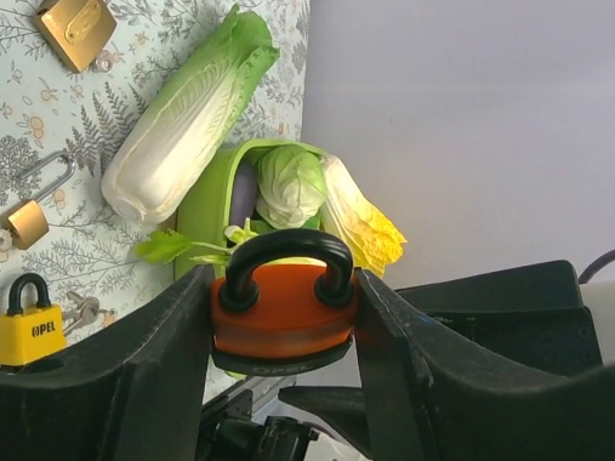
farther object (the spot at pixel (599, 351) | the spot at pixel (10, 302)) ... The spot at pixel (10, 302).
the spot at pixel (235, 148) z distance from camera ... 49.6 cm.
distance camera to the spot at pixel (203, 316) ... 12.6 cm.
